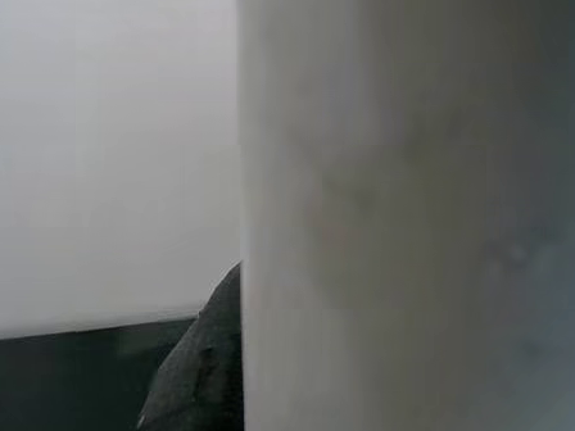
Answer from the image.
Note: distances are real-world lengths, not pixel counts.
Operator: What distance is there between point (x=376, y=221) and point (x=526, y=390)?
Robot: 3.5 cm.
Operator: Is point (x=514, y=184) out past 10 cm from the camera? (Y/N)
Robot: N.
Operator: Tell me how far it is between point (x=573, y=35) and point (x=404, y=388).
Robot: 5.5 cm.
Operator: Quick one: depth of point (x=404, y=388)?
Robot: 6.5 cm.
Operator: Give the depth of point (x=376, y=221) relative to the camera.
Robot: 8.8 cm.
